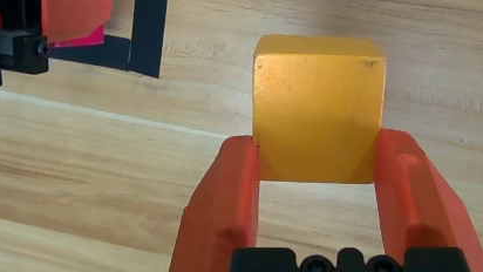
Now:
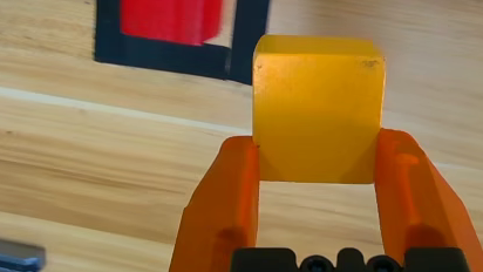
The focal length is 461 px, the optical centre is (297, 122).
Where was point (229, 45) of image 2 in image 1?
[130, 37]
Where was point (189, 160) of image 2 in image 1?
[95, 149]
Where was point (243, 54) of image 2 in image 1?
[143, 46]
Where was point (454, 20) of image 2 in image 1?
[336, 15]
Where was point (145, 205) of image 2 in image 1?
[53, 195]
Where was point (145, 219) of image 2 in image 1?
[53, 209]
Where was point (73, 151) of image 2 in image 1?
out of view
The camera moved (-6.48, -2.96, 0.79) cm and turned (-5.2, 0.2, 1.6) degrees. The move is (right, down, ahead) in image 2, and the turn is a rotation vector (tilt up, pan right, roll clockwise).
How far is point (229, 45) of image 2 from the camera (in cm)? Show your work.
Match in image 1: (130, 37)
Lens distortion: small
Corrected for the turn = (130, 37) rotated by (5.2, -0.2, -1.6) degrees = (122, -2)
Shift in x = 122 - 229 = -107 px
Pixels from centre = 122 - 297 = -175 px
Depth = (focal length · move right - pixels from centre · move ahead) / shift = (461 · (-6.48) - (-175) · 0.79) / (-107) = (-2987.28 - (-138.25)) / (-107) = -2849.03 / (-107) = 26.6 cm
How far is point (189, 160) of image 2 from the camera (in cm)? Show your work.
Match in image 1: (95, 149)
Lens distortion: small
Corrected for the turn = (95, 149) rotated by (5.2, -0.2, -1.6) degrees = (94, 113)
Shift in x = 94 - 189 = -95 px
Pixels from centre = 94 - 297 = -203 px
Depth = (focal length · move right - pixels from centre · move ahead) / shift = (461 · (-6.48) - (-203) · 0.79) / (-95) = (-2987.28 - (-160.37)) / (-95) = -2826.91 / (-95) = 29.8 cm
